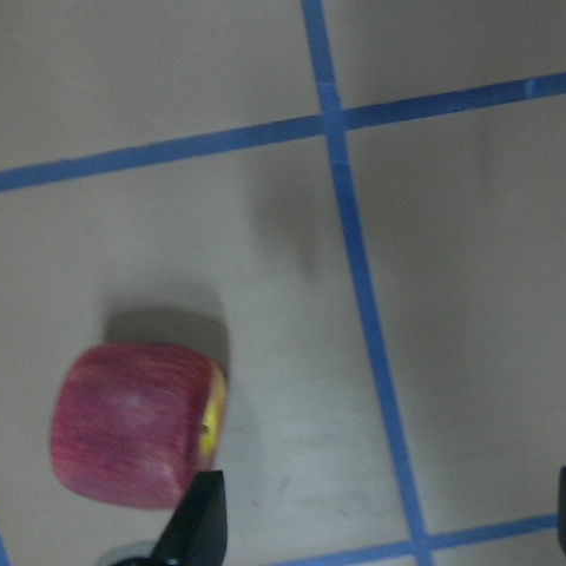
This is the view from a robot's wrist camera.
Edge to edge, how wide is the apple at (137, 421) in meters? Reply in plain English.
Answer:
The apple at (137, 421) is roughly 0.073 m across.
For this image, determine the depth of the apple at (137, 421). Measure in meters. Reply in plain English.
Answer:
The apple at (137, 421) sits 0.240 m from the camera.
